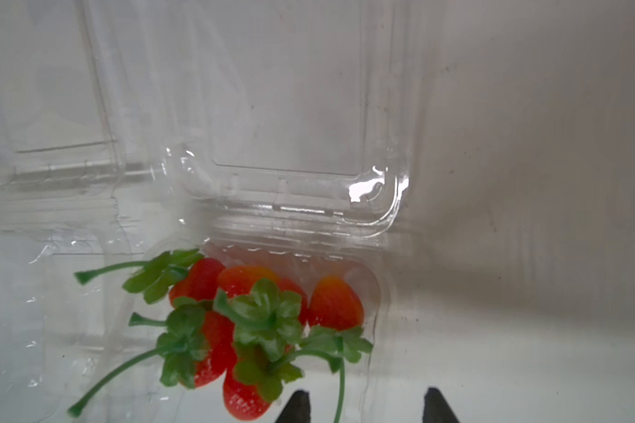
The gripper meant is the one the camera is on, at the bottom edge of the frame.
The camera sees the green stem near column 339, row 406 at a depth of 154 mm.
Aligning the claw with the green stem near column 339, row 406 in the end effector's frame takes 9 mm to the left and 52 mm down.
